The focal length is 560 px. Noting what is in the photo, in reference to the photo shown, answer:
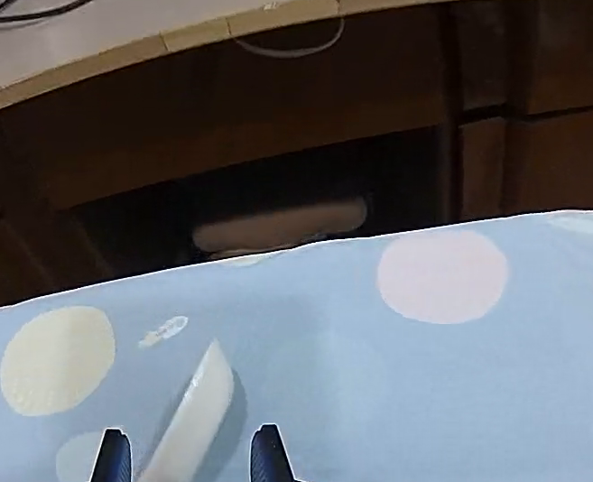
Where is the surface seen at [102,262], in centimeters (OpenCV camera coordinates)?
(-23.9, 2.4, 66.3)

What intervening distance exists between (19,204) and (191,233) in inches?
13.53

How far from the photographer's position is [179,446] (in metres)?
0.161

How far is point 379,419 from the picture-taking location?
6.45 inches

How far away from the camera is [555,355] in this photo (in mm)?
168

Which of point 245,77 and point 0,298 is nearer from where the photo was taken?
point 245,77

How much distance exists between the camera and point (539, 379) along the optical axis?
6.41 inches

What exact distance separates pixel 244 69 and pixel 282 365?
0.339 metres

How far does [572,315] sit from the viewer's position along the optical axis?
177 millimetres

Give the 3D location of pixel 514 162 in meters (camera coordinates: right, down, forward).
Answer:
(0.247, -0.092, 0.592)

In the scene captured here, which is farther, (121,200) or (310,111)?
(121,200)

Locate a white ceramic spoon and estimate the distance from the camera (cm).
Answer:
(187, 444), 16.2 cm

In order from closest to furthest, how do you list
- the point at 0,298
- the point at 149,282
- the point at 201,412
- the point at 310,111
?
the point at 201,412 < the point at 149,282 < the point at 310,111 < the point at 0,298

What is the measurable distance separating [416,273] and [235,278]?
69 millimetres

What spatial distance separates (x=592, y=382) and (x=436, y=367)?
54mm

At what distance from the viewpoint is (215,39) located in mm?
348

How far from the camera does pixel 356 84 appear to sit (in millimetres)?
499

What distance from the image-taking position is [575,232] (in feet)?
0.665
